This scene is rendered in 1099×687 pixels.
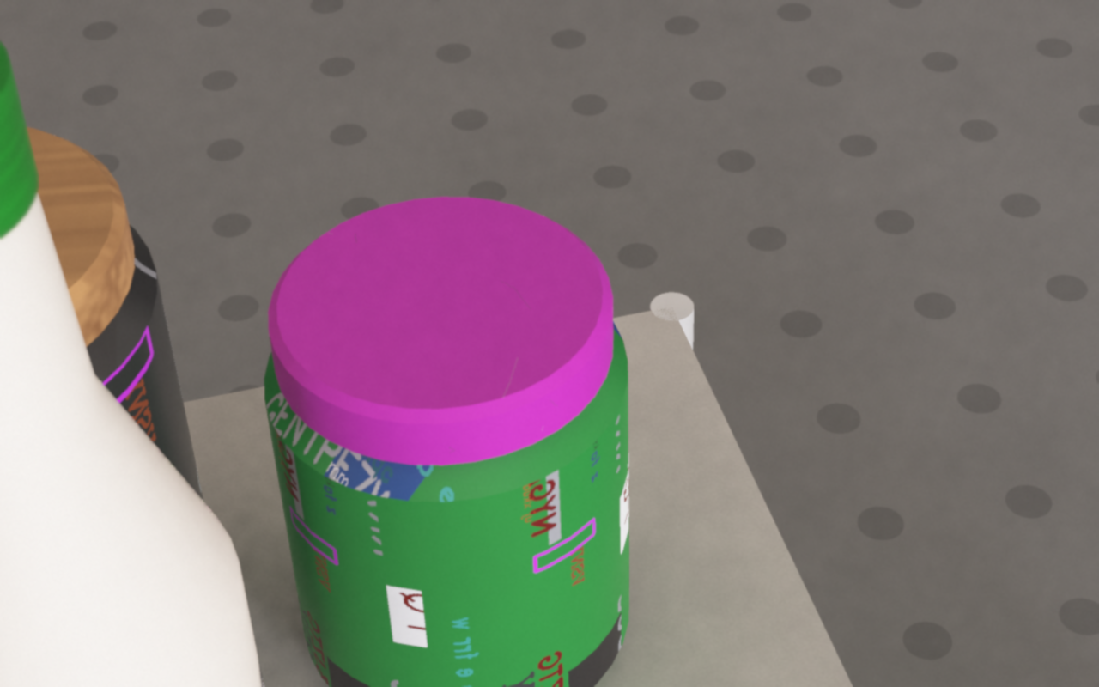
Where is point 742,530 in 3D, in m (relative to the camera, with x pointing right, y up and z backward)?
(0.047, -0.045, -0.494)

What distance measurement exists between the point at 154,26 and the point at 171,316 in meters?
0.24

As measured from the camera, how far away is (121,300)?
15.62 inches

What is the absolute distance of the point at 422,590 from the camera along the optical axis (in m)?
0.41

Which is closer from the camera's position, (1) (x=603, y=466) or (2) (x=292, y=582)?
(1) (x=603, y=466)

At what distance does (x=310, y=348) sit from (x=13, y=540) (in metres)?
0.14

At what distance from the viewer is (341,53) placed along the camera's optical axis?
1047 millimetres

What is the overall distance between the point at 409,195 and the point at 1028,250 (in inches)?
11.25

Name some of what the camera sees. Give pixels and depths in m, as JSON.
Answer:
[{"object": "jar", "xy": [452, 448], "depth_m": 0.388}]

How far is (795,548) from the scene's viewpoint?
783 mm

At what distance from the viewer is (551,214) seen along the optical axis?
0.94 m

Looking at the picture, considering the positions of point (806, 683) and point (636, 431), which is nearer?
point (806, 683)

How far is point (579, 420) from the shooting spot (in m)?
0.40

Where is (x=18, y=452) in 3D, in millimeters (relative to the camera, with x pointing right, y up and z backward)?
(-68, -14, -260)

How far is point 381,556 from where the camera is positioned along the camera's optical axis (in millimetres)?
406

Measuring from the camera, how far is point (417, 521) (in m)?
0.40

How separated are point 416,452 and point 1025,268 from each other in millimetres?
569

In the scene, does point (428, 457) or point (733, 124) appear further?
point (733, 124)
